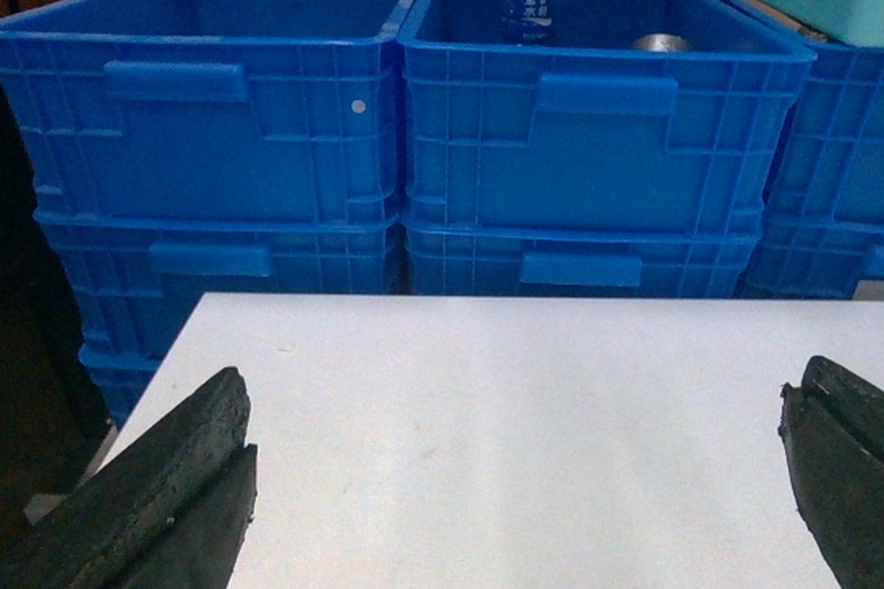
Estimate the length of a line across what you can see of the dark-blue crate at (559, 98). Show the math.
Real size ≈ 29.8 cm
Opposite edges: (406, 93), (788, 107)
Size in pixels = √((788 - 406)² + (107 - 93)²) = 382 px
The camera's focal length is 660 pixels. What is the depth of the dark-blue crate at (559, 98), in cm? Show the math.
Depth = focal length × real size / size in pixels = 660 × 29.8 / 382 = 51.5 cm
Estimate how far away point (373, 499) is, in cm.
38.8
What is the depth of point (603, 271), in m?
0.57
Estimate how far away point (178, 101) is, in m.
0.49
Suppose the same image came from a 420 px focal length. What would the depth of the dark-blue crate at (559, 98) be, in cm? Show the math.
Depth = focal length × real size / size in pixels = 420 × 29.8 / 382 = 32.8 cm
